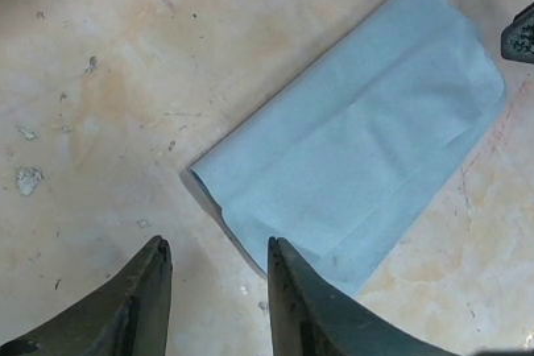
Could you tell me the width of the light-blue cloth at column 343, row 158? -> roughly 7.2 centimeters
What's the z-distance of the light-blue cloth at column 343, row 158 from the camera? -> That's 19.5 centimeters.
